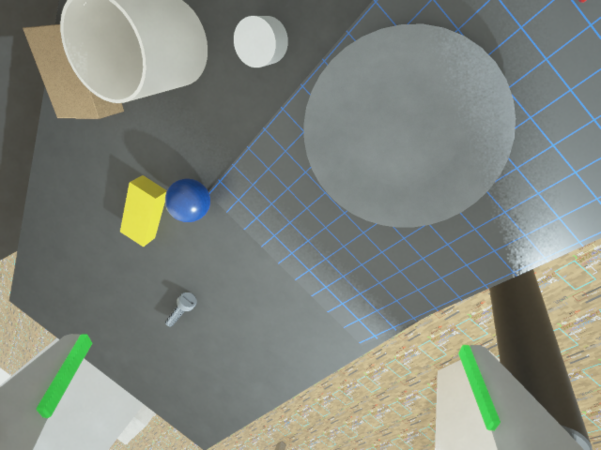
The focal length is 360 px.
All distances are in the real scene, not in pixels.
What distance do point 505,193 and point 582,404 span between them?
5.487ft

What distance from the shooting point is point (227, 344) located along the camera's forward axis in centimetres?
64.6

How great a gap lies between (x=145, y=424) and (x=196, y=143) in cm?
235.3

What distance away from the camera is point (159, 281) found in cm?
62.5

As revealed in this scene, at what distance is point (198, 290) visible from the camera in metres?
0.600

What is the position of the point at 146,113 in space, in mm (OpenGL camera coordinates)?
(-197, 143, -464)

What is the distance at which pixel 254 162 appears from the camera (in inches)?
17.40

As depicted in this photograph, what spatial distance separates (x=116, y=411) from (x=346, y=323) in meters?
1.789

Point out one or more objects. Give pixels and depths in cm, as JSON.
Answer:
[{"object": "plate", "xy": [409, 126], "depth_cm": 35.7}, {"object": "bolt", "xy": [183, 306], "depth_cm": 58.6}, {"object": "block", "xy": [143, 210], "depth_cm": 51.4}, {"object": "box", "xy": [64, 78], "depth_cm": 42.6}, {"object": "mug", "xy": [117, 49], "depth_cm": 39.0}, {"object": "ball", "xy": [187, 200], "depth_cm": 44.3}]

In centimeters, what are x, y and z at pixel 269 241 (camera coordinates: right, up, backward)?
(-4.3, -2.3, -49.5)

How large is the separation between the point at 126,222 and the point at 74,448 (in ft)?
5.447

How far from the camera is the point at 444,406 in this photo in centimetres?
147.6

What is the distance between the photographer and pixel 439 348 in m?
1.603

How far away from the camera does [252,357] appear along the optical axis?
0.640 metres

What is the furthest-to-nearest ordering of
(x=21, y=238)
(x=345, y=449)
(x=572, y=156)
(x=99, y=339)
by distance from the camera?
(x=345, y=449)
(x=99, y=339)
(x=21, y=238)
(x=572, y=156)

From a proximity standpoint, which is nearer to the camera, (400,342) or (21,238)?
(21,238)

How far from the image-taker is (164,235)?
22.19 inches

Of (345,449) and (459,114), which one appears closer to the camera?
(459,114)
